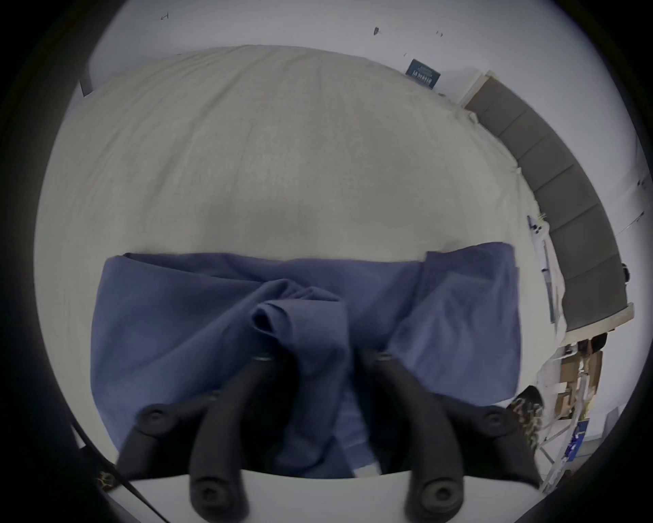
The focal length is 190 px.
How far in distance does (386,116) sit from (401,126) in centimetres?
3.0

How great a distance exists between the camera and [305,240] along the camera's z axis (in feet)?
0.482

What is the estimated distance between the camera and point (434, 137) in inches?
11.33

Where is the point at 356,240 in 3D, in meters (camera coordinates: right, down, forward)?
(0.025, -0.018, 0.160)

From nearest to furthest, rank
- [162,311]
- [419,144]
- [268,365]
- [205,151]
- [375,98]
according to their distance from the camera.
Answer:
[268,365] < [162,311] < [205,151] < [419,144] < [375,98]

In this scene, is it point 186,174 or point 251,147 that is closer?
point 186,174

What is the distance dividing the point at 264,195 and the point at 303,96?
0.211 metres

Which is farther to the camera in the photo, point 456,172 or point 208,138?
point 456,172

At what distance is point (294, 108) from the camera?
0.663 ft

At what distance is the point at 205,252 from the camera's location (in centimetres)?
12.2

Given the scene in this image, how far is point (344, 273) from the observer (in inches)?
5.89

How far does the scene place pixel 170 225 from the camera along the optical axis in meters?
0.118

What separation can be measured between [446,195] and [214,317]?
300 millimetres

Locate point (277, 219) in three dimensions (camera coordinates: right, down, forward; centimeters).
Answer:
(-3.9, -3.4, 14.6)

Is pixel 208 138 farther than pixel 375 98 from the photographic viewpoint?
No

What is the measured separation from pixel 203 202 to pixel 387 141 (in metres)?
0.241

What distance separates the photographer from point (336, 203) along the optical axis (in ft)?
0.545

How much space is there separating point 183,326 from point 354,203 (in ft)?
0.570

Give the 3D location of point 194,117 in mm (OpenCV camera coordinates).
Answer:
(-164, -179, 156)

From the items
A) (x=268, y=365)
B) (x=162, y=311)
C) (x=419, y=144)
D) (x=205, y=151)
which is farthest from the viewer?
(x=419, y=144)

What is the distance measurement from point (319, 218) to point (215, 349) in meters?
0.124

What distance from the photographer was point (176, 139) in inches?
5.54

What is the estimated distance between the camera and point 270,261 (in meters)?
0.134
